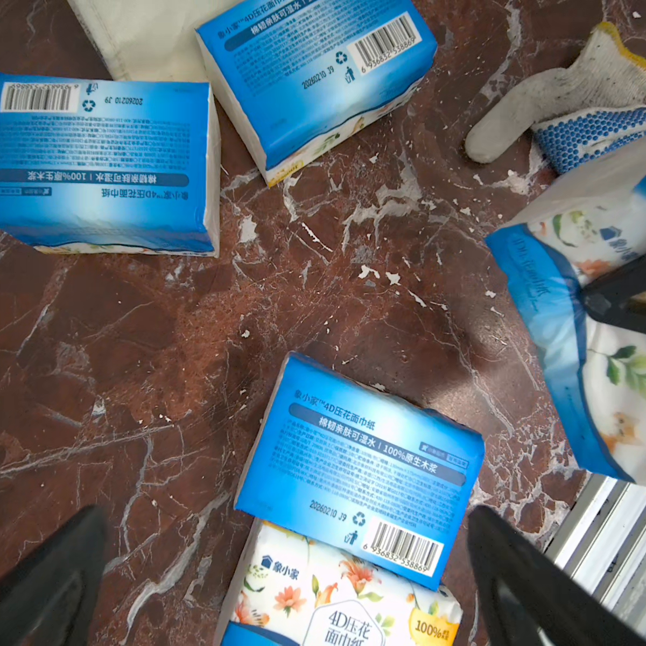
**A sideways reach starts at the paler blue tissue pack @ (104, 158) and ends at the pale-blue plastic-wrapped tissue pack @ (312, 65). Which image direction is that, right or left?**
right

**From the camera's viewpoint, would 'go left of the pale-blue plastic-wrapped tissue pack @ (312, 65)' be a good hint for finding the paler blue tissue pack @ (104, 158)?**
yes

